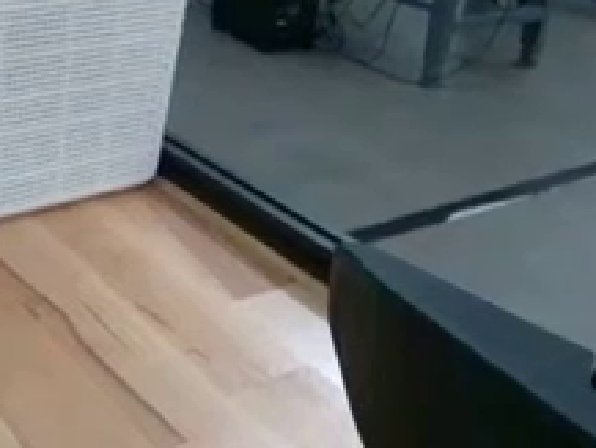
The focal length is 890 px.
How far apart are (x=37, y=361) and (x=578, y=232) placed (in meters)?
2.352

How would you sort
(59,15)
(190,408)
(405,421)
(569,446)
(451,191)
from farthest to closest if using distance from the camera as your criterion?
(451,191)
(59,15)
(190,408)
(405,421)
(569,446)

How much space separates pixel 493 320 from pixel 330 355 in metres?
0.332

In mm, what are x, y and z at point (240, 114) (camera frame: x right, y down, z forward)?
(-201, -373, 3055)

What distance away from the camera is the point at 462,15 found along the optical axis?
3.614 meters

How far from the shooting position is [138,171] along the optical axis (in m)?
0.529

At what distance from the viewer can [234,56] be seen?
3.586 m

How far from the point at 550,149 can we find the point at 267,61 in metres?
1.108

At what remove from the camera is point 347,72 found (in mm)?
3548

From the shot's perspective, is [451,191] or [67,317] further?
[451,191]

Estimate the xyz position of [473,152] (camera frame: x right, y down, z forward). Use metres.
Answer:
(0.523, -0.229, 2.983)

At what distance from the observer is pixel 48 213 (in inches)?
19.61

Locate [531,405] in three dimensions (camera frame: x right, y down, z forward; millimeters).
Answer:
(17, 14, 76)

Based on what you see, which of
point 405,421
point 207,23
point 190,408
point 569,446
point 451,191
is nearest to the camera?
point 569,446

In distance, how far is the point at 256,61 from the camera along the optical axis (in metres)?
3.579

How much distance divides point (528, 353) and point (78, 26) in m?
0.401

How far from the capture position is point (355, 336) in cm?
10.4

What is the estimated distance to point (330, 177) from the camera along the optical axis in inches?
105.95

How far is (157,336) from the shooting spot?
409 mm

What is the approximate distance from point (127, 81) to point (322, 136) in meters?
2.490

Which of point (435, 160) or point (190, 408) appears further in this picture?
point (435, 160)

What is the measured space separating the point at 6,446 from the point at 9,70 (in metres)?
0.193

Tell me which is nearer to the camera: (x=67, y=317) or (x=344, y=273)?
(x=344, y=273)
